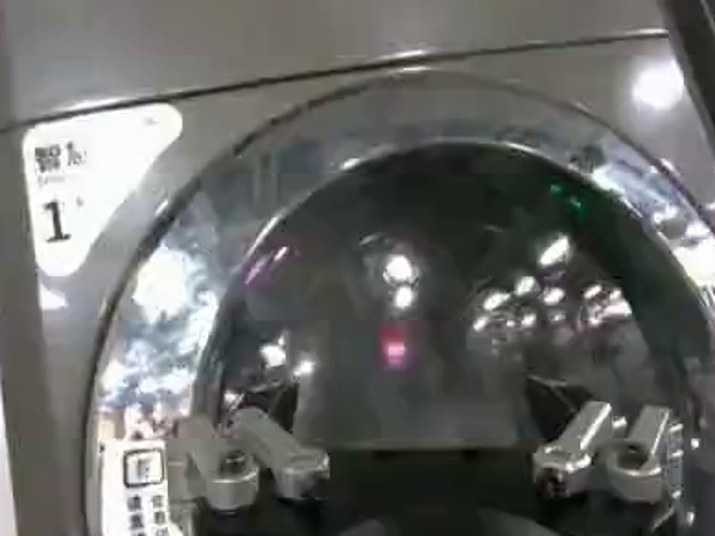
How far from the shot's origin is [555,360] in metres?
0.522

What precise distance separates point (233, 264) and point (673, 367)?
1.288ft

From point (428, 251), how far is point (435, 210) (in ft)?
0.115

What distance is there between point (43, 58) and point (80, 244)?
0.153m

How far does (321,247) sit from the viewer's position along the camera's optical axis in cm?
47.8

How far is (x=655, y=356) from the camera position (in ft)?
1.751

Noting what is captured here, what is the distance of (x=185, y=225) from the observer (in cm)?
43.7

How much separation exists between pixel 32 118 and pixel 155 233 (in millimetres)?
136

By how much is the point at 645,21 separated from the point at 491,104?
0.217 m

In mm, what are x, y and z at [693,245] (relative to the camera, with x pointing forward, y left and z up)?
(521, -298, 19)

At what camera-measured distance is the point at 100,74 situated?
483mm

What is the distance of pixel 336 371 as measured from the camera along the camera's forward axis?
0.484 metres

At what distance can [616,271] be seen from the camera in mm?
536

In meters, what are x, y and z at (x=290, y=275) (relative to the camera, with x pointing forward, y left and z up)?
(0.467, 0.050, -0.005)

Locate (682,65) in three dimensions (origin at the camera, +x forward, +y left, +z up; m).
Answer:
(0.583, -0.325, 0.202)

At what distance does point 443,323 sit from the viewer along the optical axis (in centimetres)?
51.4

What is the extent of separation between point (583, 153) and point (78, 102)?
1.358 feet

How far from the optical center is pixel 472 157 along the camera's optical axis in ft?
1.635
